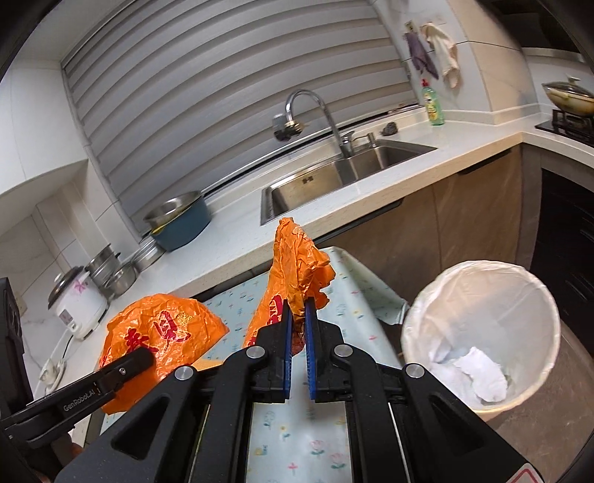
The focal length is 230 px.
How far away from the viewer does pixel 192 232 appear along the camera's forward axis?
0.82 metres

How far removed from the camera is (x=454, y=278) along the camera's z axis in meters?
0.32

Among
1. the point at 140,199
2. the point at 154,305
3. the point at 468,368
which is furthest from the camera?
the point at 140,199

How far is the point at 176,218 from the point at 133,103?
2.294 feet

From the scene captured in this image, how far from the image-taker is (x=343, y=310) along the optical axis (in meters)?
0.34

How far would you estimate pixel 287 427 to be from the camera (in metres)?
0.21

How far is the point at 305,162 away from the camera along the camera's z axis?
996 millimetres

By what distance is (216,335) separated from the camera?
0.19 meters

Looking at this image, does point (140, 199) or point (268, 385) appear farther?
point (140, 199)

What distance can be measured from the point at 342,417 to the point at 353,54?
128.8cm

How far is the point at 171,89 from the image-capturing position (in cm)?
78.3

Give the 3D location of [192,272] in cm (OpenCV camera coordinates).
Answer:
(-27.6, 7.9, 56.5)

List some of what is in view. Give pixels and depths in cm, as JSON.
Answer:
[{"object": "white-lined trash bin", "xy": [484, 327], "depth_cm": 32.2}]

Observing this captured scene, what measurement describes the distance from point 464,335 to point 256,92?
44.44 inches

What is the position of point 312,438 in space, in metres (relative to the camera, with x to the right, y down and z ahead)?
(0.016, 0.219, 0.190)

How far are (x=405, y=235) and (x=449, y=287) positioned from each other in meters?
0.26

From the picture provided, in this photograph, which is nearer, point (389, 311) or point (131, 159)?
point (389, 311)

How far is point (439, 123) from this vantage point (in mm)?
797
